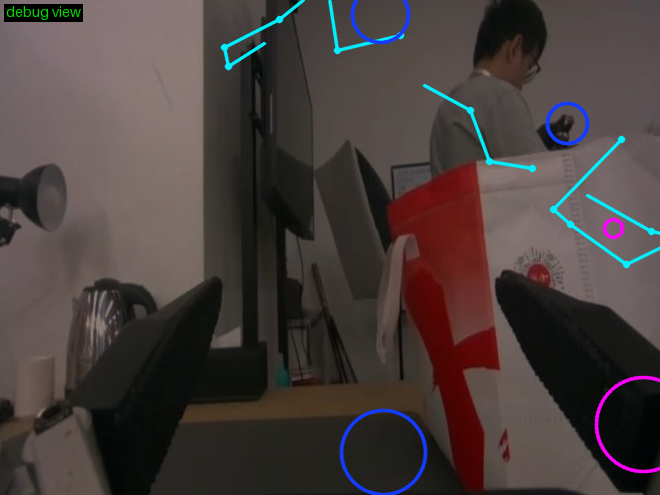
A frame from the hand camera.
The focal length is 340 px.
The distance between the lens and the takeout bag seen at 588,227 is 326 millimeters.
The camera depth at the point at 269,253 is 1490 millimeters.
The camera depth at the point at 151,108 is 972 millimeters.
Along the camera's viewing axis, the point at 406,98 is 2995 millimeters out.
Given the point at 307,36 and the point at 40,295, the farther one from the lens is the point at 307,36.
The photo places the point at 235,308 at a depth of 1138 millimeters.
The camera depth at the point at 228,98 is 1140 millimeters.
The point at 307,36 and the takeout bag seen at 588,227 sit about 3279 millimeters from each other.
